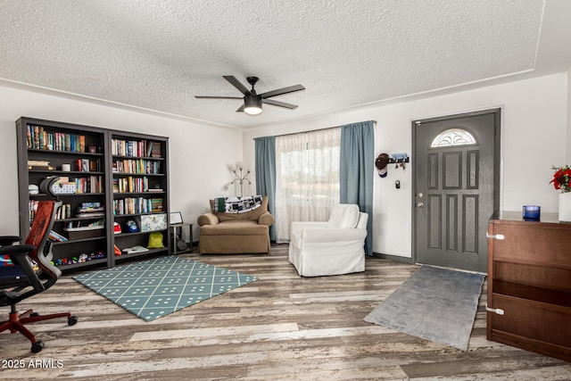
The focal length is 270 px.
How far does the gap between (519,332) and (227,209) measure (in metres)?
4.35

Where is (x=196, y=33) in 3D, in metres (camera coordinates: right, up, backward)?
(-0.73, 1.29, -2.25)

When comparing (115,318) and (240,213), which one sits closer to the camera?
(115,318)

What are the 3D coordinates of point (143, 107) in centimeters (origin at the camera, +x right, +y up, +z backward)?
(-227, 132, -436)

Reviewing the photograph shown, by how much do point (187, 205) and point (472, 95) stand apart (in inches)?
195

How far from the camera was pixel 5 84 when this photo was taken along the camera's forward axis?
330 cm

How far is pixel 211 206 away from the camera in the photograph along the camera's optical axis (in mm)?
5297

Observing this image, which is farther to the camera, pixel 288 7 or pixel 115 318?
pixel 115 318

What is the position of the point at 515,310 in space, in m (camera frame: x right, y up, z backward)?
(1.66, -0.87, -1.98)

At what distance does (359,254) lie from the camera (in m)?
3.68

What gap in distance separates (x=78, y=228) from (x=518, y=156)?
5.76 m

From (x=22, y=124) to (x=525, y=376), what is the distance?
5.17 meters

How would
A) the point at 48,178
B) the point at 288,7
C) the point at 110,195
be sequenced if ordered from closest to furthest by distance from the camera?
the point at 288,7 < the point at 48,178 < the point at 110,195

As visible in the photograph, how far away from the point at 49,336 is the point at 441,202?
449 cm

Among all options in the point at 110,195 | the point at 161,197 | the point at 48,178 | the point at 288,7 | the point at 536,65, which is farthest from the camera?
the point at 161,197

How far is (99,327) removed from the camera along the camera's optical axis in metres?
2.26

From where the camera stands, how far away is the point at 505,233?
204cm

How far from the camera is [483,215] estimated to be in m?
3.55

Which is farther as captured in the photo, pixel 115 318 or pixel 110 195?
pixel 110 195

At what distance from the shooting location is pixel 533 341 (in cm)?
191

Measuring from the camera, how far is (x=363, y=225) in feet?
12.5

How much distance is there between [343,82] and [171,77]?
2.03 meters

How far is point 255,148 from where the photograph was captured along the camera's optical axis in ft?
19.4
